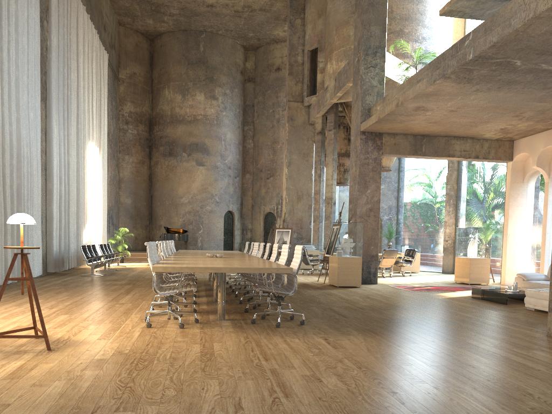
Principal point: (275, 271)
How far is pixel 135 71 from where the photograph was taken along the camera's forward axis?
24.3 meters

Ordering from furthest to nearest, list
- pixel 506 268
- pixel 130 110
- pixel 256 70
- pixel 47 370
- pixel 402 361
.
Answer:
1. pixel 256 70
2. pixel 130 110
3. pixel 506 268
4. pixel 402 361
5. pixel 47 370

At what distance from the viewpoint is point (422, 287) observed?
11.5 metres

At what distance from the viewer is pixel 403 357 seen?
177 inches

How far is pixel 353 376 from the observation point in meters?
3.81

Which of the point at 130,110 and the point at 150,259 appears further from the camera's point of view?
the point at 130,110

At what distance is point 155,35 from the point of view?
24671 millimetres

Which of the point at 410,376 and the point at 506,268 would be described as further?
the point at 506,268

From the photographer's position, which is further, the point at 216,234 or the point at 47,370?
the point at 216,234

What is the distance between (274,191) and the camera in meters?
25.6

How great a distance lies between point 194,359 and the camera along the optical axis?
422 centimetres

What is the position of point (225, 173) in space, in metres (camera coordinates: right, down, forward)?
(-2.69, -5.14, 25.04)

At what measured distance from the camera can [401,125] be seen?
1118cm

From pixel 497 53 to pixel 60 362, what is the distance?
7.00 m

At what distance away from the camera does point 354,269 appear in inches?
439

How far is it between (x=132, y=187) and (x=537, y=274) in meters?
20.0

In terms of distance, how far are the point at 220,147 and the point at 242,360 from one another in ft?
72.0

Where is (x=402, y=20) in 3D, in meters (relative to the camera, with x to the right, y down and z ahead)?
(3.93, -7.75, 14.67)

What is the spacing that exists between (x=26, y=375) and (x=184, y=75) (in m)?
23.3

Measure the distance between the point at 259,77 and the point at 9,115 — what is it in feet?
60.6

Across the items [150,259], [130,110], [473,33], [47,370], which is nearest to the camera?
[47,370]

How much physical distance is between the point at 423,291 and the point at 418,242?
2551 centimetres

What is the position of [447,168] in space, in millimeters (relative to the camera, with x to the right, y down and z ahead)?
(7920, -4723, 21921)
